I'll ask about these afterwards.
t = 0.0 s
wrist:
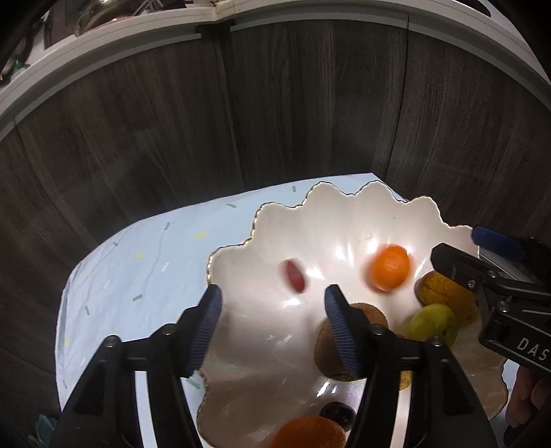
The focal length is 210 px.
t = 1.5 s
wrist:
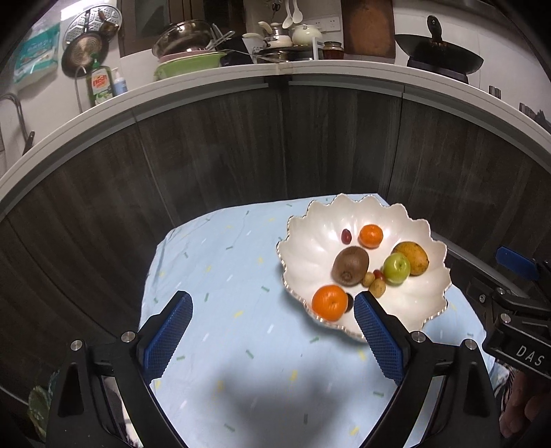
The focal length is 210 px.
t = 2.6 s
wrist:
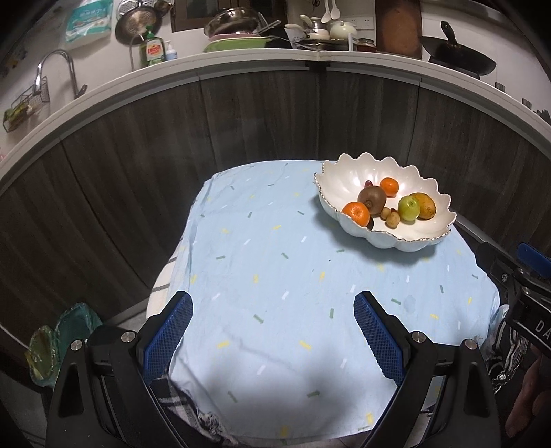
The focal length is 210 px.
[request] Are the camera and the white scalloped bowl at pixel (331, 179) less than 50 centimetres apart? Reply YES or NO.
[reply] YES
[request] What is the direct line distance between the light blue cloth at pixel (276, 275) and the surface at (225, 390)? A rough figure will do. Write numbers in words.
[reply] eighteen centimetres
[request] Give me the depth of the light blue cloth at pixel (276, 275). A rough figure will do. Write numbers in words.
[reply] thirty-one centimetres
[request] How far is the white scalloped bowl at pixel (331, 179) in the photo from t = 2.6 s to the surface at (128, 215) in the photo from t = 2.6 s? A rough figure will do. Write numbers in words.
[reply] fifty-six centimetres
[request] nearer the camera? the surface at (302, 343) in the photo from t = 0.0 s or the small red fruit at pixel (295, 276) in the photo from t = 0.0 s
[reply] the surface at (302, 343) in the photo from t = 0.0 s
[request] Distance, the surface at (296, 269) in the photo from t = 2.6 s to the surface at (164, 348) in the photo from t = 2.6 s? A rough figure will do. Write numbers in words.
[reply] twenty-five centimetres
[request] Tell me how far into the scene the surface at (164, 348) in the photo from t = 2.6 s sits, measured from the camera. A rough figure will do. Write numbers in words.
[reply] seven centimetres
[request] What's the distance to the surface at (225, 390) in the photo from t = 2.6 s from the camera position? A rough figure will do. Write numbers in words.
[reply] nineteen centimetres
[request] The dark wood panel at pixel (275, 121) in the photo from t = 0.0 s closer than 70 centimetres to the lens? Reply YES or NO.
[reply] YES
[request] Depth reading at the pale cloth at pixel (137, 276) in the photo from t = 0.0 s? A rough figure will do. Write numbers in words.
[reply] twenty-three centimetres
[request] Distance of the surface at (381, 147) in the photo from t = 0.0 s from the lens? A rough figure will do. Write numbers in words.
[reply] thirty-one centimetres
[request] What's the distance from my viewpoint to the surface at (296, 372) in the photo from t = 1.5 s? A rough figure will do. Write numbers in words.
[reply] twenty-three centimetres
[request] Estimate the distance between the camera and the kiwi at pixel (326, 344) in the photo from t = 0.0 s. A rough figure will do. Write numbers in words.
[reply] thirteen centimetres
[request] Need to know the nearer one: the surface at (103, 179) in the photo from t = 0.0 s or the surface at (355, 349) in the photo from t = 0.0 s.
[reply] the surface at (355, 349) in the photo from t = 0.0 s
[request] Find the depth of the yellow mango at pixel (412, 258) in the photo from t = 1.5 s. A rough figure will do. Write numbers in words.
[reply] twenty-nine centimetres
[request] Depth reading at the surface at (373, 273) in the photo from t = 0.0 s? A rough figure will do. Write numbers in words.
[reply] eighteen centimetres
